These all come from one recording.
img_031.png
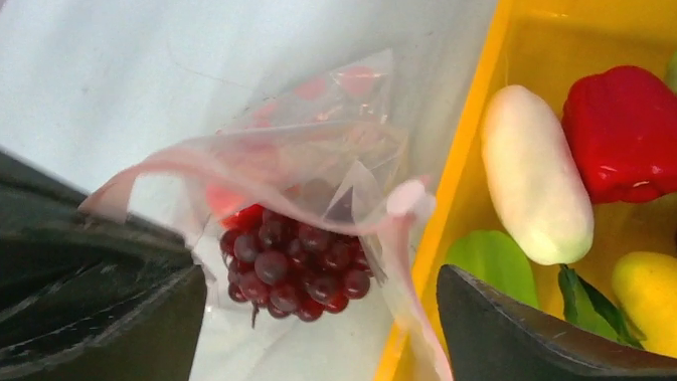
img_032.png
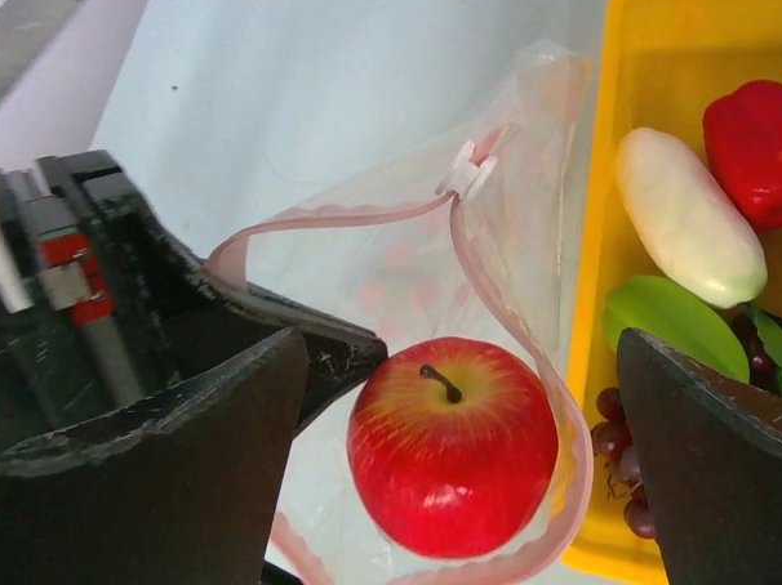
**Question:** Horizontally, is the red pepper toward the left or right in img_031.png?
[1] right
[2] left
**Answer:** 1

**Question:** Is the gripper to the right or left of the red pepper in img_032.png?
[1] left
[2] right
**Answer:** 1

